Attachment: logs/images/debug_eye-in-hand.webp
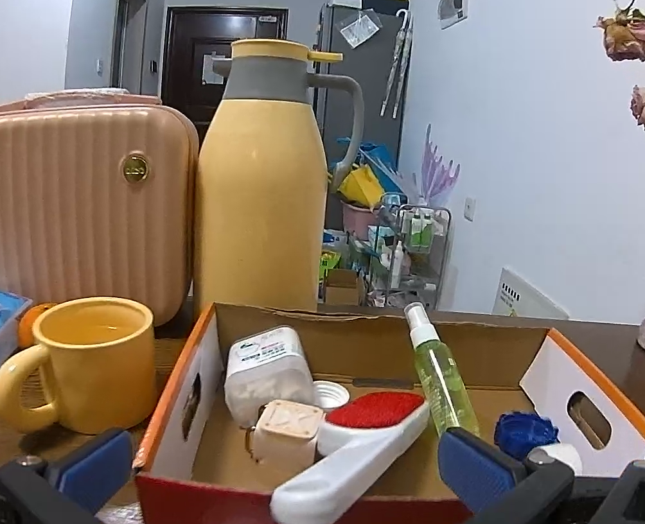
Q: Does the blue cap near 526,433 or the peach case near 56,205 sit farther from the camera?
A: peach case
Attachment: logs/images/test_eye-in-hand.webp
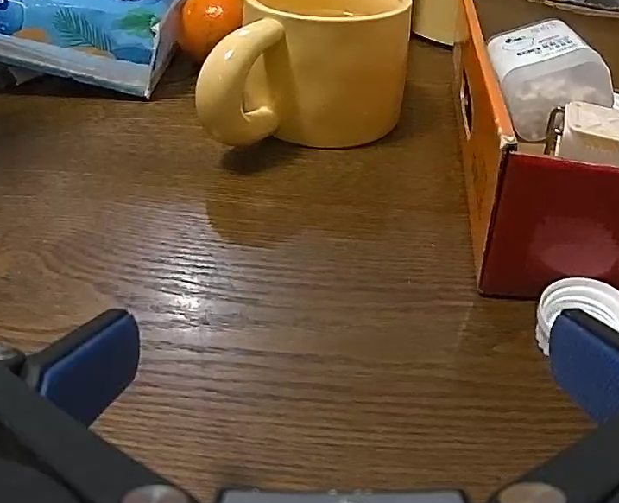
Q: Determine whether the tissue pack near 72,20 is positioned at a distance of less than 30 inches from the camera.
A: yes
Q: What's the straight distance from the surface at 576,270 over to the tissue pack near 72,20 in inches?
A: 12.4
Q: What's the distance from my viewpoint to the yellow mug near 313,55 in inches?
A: 12.5
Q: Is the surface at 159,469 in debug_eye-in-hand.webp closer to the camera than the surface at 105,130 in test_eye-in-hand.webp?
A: yes
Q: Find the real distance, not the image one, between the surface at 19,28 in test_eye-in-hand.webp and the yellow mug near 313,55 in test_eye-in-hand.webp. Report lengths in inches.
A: 7.7
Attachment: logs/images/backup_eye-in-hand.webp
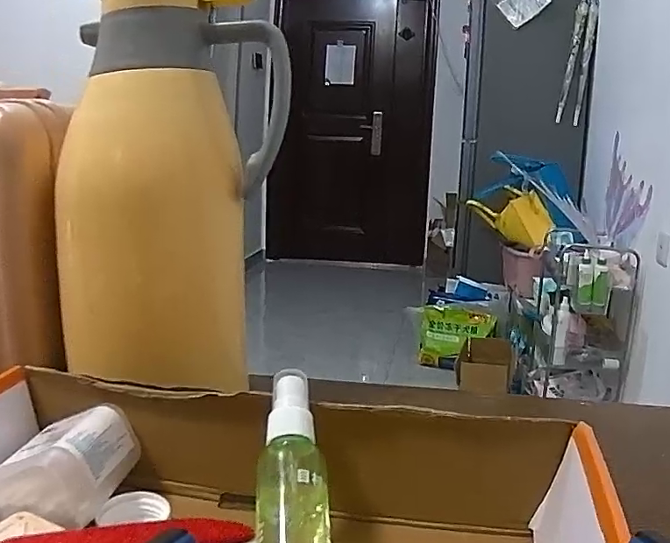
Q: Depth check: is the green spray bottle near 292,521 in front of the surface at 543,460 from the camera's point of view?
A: yes
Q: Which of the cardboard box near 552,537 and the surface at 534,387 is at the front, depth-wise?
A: cardboard box near 552,537
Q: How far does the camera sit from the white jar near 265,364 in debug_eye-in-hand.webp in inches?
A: 13.9
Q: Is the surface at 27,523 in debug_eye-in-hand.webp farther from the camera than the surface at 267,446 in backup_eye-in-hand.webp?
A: no
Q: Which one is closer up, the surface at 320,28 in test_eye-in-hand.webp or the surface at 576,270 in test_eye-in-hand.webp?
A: surface at 576,270 in test_eye-in-hand.webp
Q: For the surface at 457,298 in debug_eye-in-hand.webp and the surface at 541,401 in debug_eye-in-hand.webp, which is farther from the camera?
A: surface at 457,298 in debug_eye-in-hand.webp
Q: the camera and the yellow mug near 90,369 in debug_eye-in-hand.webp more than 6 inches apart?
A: yes
